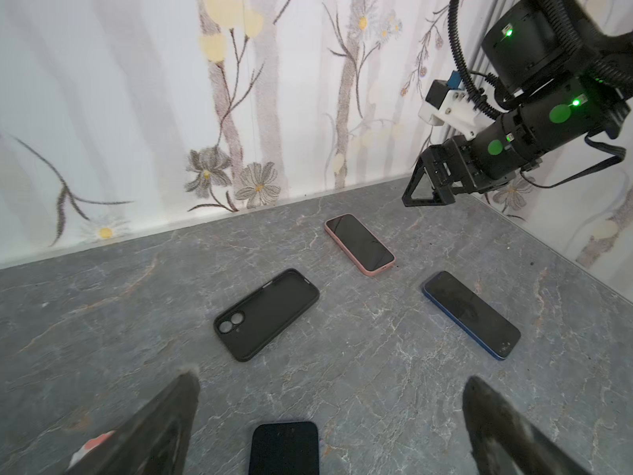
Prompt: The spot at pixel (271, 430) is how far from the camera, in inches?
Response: 11.3 inches

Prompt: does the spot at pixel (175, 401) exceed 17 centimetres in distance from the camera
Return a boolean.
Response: false

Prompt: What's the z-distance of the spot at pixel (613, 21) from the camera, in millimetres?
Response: 460 millimetres

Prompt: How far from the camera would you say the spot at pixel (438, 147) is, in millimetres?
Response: 310 millimetres

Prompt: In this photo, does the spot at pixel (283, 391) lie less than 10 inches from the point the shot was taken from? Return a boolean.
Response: false

